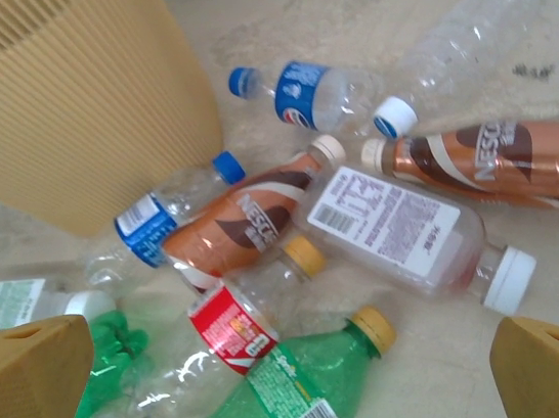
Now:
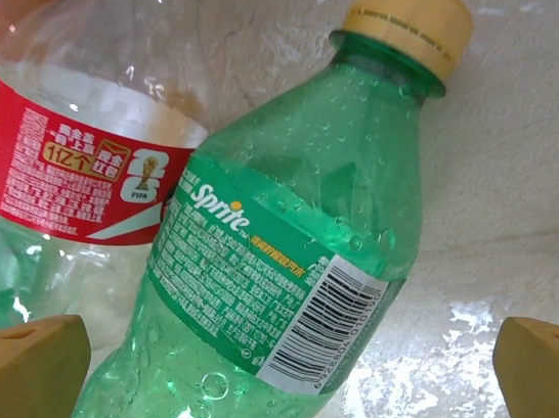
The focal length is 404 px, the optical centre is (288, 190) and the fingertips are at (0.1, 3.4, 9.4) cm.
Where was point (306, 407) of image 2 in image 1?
out of view
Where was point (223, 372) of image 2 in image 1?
out of view
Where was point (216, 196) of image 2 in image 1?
[286, 361]
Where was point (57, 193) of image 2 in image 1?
[227, 338]
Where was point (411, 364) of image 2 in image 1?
out of view
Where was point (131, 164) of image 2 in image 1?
[256, 338]
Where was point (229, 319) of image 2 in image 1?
[278, 408]
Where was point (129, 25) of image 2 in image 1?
[271, 284]
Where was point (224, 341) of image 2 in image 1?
[273, 416]
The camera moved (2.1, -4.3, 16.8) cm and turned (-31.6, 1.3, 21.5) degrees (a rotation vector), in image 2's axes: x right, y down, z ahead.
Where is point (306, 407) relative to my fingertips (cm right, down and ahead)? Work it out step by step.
Match in image 1: out of view, so can't triangulate
Depth by eye ≈ 9.2 cm
Right of the camera = (x − centre x) × depth ÷ focal length = (306 − 288) × 9.2 ÷ 404 = 0.4 cm
Down from the camera = (y − centre y) × depth ÷ focal length = (407 − 190) × 9.2 ÷ 404 = 4.9 cm
Offset = (right, down, depth) − fingertips = (0.4, 4.9, 9.2) − (0.1, 3.4, 9.4) = (0.3, 1.5, -0.2) cm
Between the fingers? maybe
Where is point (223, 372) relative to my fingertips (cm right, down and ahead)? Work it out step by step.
Match in image 1: out of view, so can't triangulate
Depth by eye ≈ 8.6 cm
Right of the camera = (x − centre x) × depth ÷ focal length = (223 − 288) × 8.6 ÷ 404 = -1.4 cm
Down from the camera = (y − centre y) × depth ÷ focal length = (372 − 190) × 8.6 ÷ 404 = 3.9 cm
Offset = (right, down, depth) − fingertips = (-1.4, 3.9, 8.6) − (0.1, 3.4, 9.4) = (-1.5, 0.5, -0.8) cm
Between the fingers? yes
